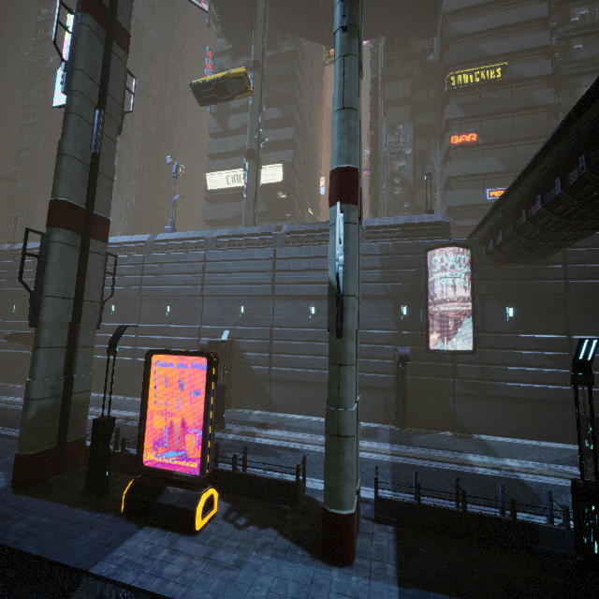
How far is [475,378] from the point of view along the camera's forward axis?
1797cm

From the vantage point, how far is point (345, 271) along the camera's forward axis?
8023mm

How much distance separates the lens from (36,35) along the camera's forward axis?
53.1 metres

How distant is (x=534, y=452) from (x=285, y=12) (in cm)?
4569

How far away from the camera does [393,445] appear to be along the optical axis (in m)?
15.4

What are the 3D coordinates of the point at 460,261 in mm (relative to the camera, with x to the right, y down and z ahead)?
(10208, -2397, 18938)

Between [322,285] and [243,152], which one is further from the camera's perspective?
[243,152]

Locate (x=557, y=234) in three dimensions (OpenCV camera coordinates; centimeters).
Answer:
(1102, -278, 1280)

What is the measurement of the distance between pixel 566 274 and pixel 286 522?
19750mm

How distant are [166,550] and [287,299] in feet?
52.3

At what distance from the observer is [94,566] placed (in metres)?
6.98

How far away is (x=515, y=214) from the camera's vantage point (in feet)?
45.7

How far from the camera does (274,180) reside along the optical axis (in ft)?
118

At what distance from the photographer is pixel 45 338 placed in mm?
10648

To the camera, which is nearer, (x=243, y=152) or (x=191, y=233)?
(x=191, y=233)

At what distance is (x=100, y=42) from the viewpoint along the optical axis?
12609 millimetres

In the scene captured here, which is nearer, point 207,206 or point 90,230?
point 90,230

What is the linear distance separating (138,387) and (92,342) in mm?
14173

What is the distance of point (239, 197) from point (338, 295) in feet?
113

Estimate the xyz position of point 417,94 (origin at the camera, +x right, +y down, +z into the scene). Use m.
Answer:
(13.44, -23.32, 34.00)

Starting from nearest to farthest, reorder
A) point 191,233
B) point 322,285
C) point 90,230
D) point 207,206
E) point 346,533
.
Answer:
point 346,533 < point 90,230 < point 322,285 < point 191,233 < point 207,206

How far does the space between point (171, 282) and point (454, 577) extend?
2396 centimetres

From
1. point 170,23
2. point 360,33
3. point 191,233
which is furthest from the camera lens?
point 170,23
